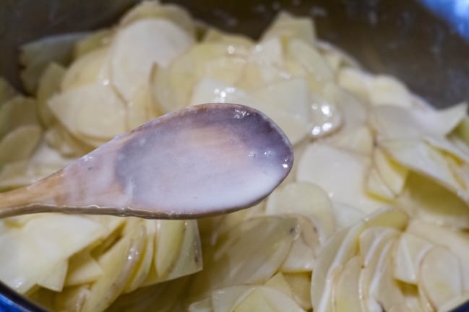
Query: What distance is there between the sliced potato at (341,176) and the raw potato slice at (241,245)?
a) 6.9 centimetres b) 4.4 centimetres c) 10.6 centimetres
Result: a) 6.9 centimetres
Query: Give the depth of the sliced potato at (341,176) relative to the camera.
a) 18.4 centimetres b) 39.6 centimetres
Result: b) 39.6 centimetres
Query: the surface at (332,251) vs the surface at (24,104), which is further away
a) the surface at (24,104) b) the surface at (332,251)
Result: a) the surface at (24,104)
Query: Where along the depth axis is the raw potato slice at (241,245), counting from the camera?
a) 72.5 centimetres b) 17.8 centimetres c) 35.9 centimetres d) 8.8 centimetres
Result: c) 35.9 centimetres
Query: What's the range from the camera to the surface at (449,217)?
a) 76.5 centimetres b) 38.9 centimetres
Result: b) 38.9 centimetres
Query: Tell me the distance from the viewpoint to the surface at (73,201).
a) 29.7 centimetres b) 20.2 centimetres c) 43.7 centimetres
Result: a) 29.7 centimetres
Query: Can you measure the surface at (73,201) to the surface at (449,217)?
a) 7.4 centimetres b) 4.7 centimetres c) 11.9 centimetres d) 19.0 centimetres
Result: d) 19.0 centimetres
